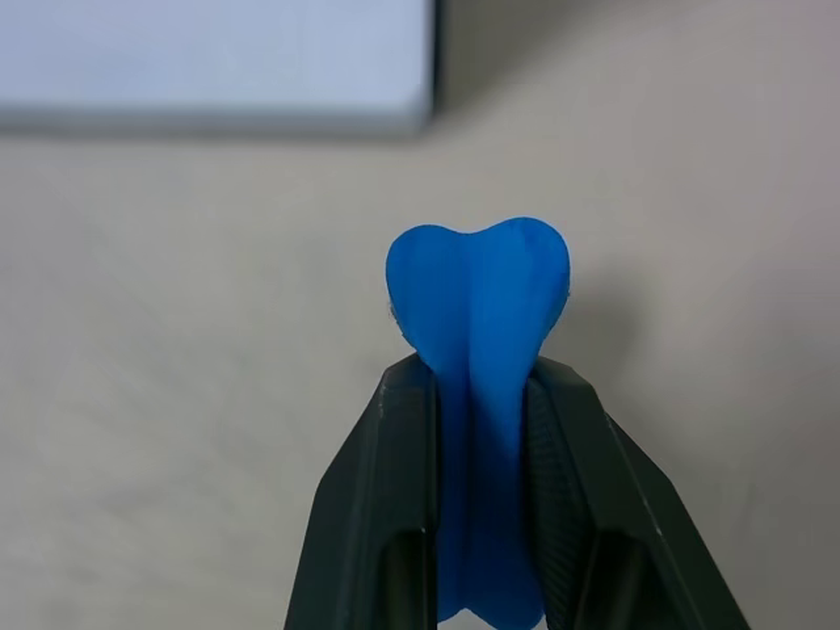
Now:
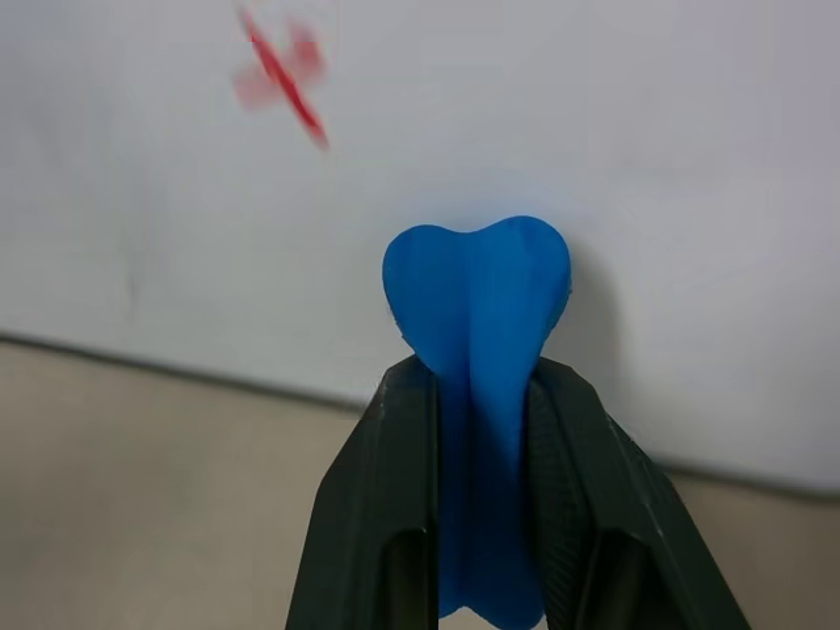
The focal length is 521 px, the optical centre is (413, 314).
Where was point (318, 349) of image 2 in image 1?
out of view
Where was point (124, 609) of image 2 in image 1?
out of view
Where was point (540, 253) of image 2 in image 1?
moved
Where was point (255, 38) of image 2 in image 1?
out of view
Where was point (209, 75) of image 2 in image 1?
out of view
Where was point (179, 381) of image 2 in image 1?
out of view
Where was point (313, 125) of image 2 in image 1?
out of view
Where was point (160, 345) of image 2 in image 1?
out of view
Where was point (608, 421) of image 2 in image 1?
on the gripper
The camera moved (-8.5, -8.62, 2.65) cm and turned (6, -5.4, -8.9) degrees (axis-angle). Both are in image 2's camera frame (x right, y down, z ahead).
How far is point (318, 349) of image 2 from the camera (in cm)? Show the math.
Match in image 1: out of view, so can't triangulate
Estimated depth ≈ 13.3 cm
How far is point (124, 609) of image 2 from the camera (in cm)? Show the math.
Match in image 1: out of view, so can't triangulate
Estimated depth ≈ 12.9 cm
